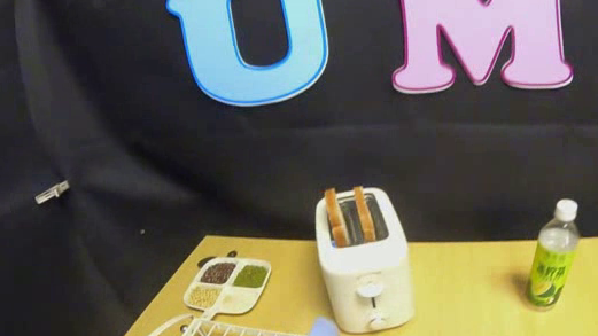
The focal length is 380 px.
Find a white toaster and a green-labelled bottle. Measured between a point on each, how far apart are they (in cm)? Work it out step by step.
White toaster: at (367, 267), depth ~ 47.4 cm
Green-labelled bottle: at (560, 233), depth ~ 47.1 cm
Gap in the image plane ~ 27.6 cm
Depth gap = 47.4 - 47.1 = 0.3 cm
Straight-line distance = sqrt(gap in the image plane**2 + depth gap**2) = sqrt(27.6**2 + 0.3**2) = 27.6 cm
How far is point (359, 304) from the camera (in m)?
0.504
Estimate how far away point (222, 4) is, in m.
0.569
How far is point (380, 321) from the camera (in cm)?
52.1
